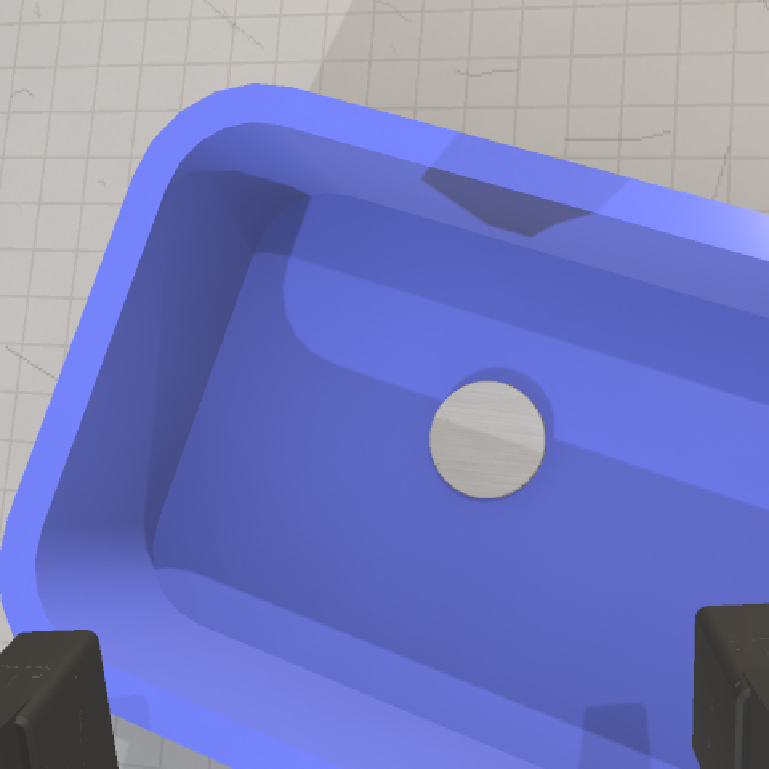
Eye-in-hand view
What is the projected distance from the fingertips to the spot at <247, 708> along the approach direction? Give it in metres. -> The forward offset of the spot at <247, 708> from the gripper's fingertips along the approach axis is 0.031 m.
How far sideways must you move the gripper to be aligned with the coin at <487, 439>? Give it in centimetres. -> Laterally, the coin at <487, 439> lies away from the gripper tips by 1.1 cm to the right.
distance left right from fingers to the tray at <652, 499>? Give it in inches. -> The side offset from the fingertips to the tray at <652, 499> works out to 1.6 in to the right.
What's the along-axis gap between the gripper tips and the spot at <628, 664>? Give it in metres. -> The fingertips would draw even with the spot at <628, 664> after a forward move of 0.049 m.
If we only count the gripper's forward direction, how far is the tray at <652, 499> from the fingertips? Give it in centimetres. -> Depth-wise, along the approach, the tray at <652, 499> lies in front of the fingers by 5.8 cm.
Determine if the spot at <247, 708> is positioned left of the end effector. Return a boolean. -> True
